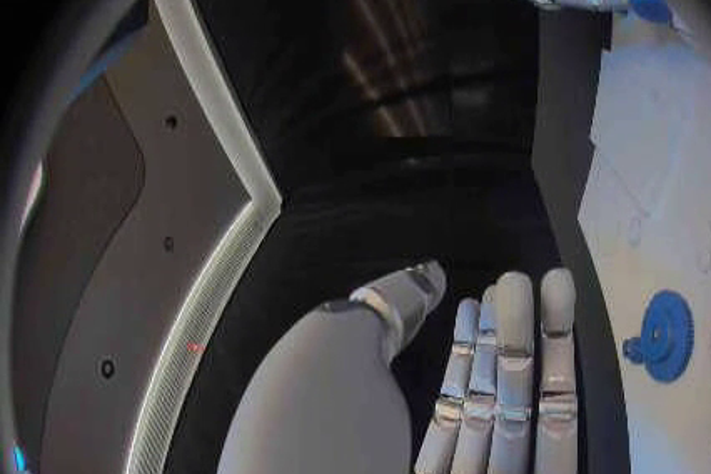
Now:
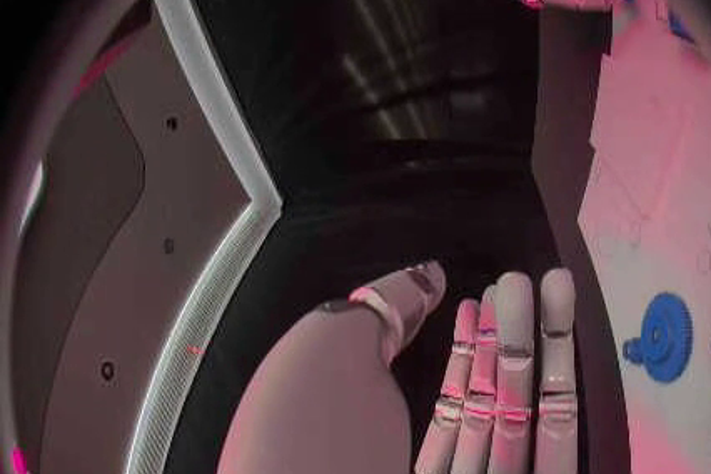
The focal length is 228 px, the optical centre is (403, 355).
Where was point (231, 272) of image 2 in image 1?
[231, 271]
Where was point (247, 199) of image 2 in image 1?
[247, 197]
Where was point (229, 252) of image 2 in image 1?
[229, 251]
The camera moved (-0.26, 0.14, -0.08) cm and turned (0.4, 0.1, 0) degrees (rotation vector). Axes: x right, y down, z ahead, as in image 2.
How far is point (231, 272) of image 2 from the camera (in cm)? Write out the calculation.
Same point in image 1: (231, 271)
Lens distortion: too large to triangulate
Depth ≈ 110.2 cm
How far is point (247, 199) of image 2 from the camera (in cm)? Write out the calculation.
Same point in image 1: (247, 197)
Lens distortion: too large to triangulate
Depth ≈ 118.9 cm
